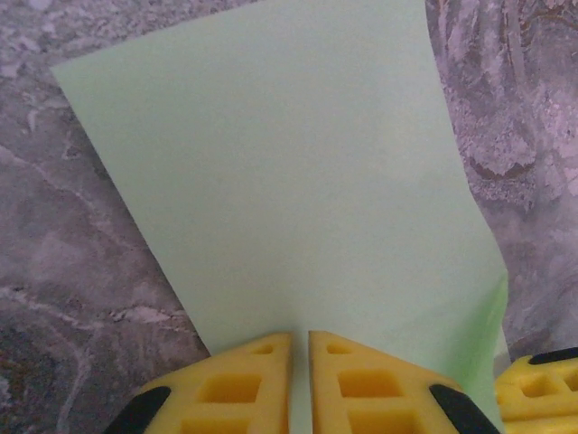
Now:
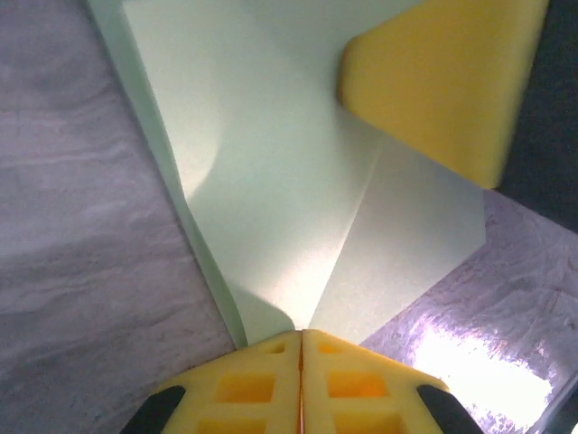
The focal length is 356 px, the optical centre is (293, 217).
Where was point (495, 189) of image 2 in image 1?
moved
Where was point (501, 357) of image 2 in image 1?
out of view
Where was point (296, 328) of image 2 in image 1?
moved
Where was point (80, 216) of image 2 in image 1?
out of view
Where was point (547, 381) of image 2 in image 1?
out of view
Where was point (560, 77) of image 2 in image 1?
out of view
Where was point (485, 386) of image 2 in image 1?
out of view
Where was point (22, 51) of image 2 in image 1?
out of view
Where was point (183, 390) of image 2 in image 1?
on the gripper
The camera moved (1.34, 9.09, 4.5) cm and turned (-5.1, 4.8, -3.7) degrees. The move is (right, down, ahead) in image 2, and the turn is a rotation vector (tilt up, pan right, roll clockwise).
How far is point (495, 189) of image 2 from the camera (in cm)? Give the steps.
Match in image 1: it moved, so can't triangulate
Estimated depth: about 5.7 cm
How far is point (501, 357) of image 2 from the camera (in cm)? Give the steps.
Match in image 1: out of view, so can't triangulate
Estimated depth: about 16.3 cm
